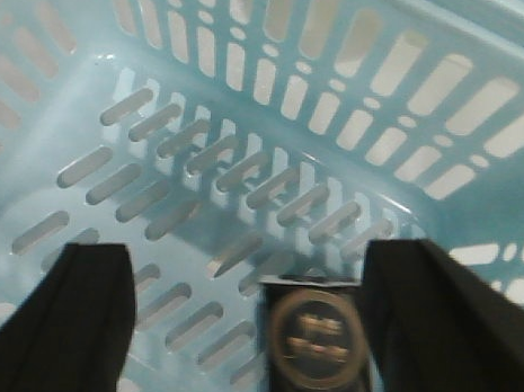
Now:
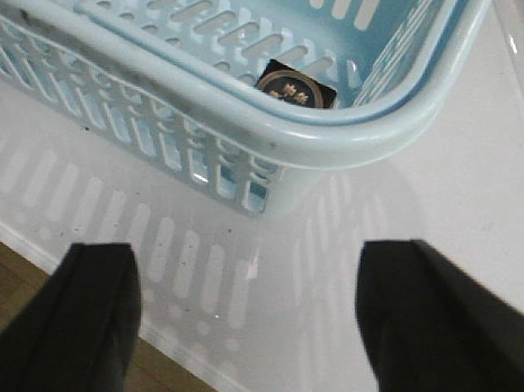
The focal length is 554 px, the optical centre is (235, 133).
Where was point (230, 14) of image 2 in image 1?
[262, 157]
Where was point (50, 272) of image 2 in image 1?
out of view
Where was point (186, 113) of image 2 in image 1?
out of view
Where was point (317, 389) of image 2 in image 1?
out of view
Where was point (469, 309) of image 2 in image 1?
on the gripper
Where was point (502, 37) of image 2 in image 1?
out of view
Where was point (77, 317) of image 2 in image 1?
on the gripper
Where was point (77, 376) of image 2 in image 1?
on the gripper
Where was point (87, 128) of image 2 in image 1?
hidden
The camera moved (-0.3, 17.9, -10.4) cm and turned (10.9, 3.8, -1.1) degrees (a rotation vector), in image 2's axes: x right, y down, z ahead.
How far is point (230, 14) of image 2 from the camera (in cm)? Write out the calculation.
Same point in image 1: (262, 157)
Lens distortion: small
With the camera's turn undone = (262, 157) rotated by (-10.9, -3.8, 1.1) degrees = (224, 265)
Disparity in y = 265 − 14 = 251 px
Pixels from centre = 265 − 133 = 132 px
Depth = (focal length × move down − pixels from centre × move ahead) ÷ disparity = (554 × 17.9 − 132 × (-10.4)) ÷ 251 = (9916.6 − (-1372.8)) ÷ 251 = 11289.4 ÷ 251 = 45.0 cm
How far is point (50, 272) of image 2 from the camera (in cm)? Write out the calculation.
Same point in image 1: out of view, so can't triangulate
Depth by eye ≈ 35.3 cm
